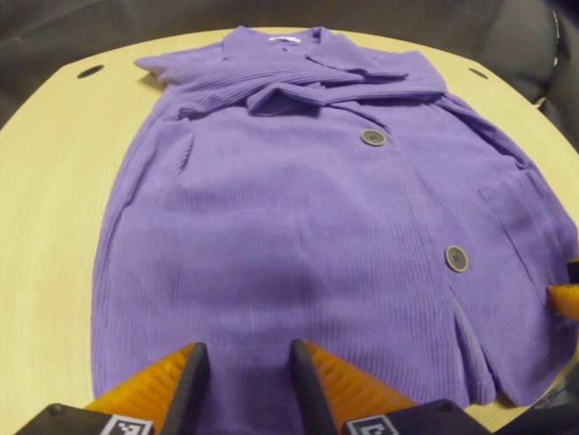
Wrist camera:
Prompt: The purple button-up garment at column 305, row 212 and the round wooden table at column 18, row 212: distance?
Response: Around 0.260m

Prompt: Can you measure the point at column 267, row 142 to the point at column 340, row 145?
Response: Around 0.058m

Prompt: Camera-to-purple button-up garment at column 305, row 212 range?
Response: Around 0.173m

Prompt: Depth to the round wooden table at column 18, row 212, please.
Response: Around 0.169m

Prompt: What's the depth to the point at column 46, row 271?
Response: Around 0.141m

